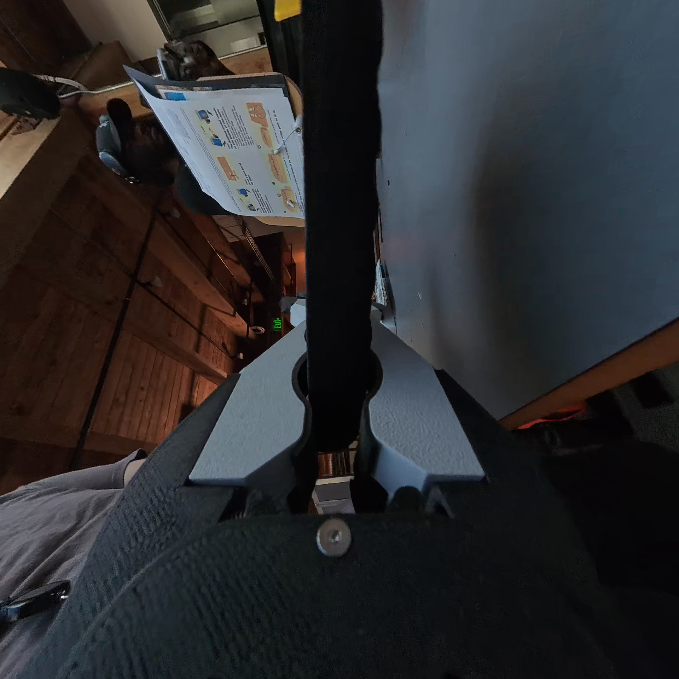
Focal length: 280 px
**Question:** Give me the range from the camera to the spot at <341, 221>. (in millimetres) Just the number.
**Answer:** 76

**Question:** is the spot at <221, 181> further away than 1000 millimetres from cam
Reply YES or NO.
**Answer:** NO

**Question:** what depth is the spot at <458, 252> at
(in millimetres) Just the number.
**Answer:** 205

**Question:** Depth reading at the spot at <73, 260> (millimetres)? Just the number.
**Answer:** 2699

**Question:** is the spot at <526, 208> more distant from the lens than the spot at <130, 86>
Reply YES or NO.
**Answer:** NO

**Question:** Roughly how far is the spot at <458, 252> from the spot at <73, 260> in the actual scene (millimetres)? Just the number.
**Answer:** 3670

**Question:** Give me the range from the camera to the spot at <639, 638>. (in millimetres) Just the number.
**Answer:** 178

